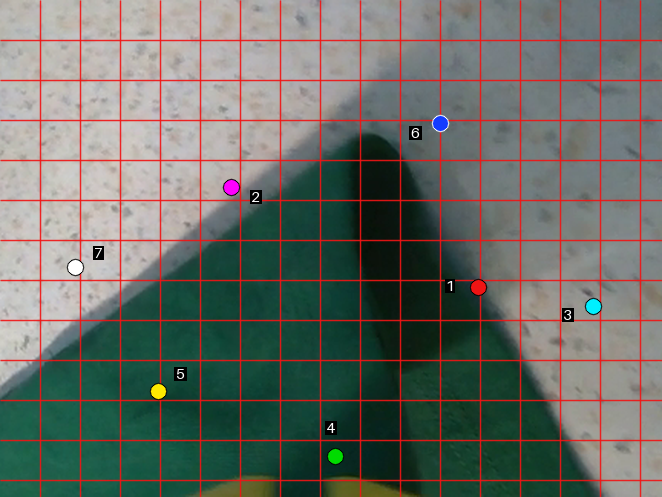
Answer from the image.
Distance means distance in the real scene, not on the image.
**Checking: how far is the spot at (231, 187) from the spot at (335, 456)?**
Around 8.2 centimetres

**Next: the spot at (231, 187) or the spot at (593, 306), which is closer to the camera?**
The spot at (593, 306)

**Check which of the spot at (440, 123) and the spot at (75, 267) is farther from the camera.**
The spot at (75, 267)

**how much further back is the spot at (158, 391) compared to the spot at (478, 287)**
Around 6.3 centimetres

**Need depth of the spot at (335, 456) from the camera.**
Around 16.1 centimetres

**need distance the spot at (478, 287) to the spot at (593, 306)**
Around 2.4 centimetres

